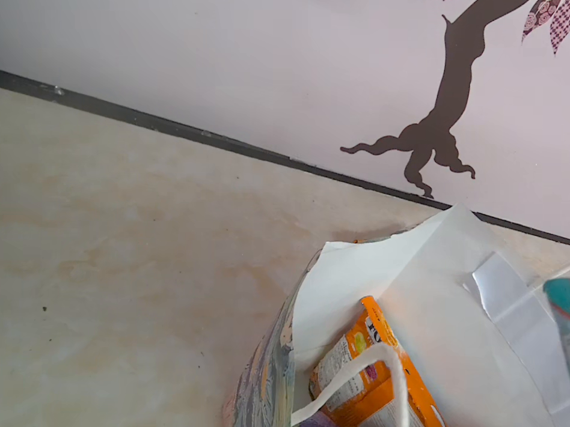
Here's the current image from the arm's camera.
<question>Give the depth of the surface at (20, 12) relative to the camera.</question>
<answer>55.3 cm or so.</answer>
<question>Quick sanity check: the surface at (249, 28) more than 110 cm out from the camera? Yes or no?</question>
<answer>no</answer>
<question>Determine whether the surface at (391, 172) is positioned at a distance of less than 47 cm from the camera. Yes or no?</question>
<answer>no</answer>
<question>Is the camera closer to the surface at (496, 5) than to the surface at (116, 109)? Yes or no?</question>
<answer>yes</answer>
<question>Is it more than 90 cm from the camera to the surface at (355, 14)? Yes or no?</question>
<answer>no</answer>
